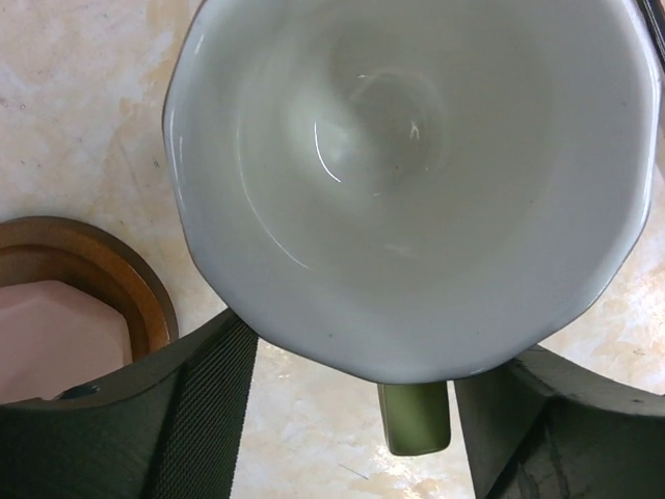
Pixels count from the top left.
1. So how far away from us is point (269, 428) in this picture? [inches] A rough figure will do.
9 inches
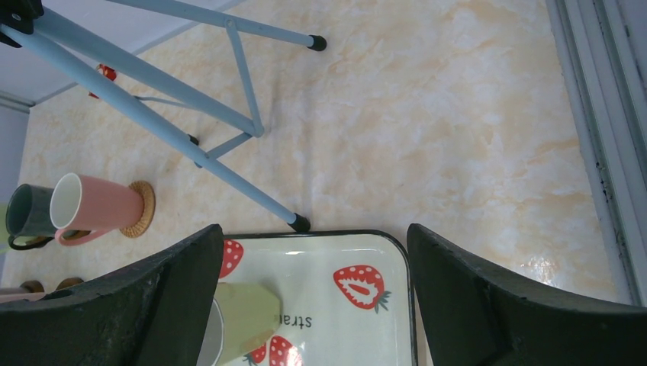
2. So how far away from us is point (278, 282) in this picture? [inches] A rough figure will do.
16 inches
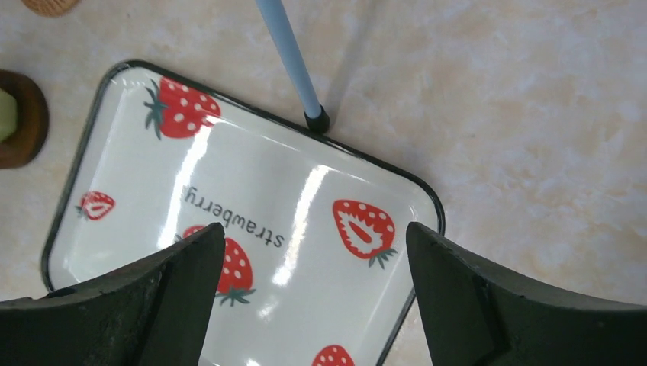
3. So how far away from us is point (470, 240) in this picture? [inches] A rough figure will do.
11 inches
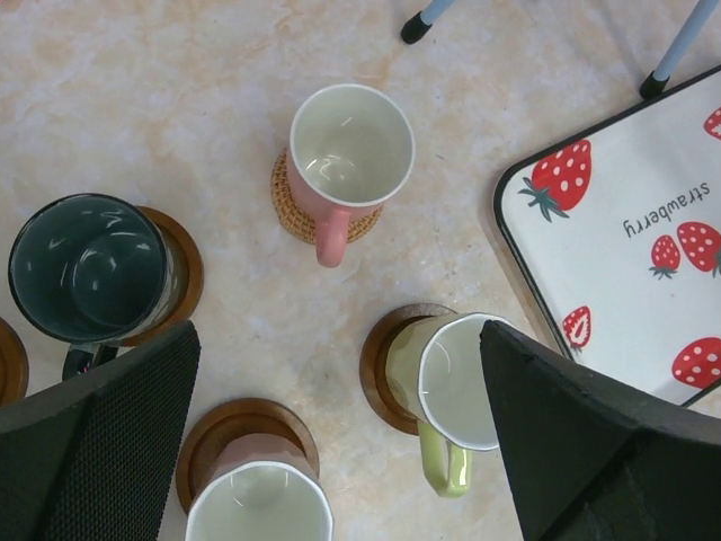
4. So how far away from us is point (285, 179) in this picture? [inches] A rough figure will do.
16 inches
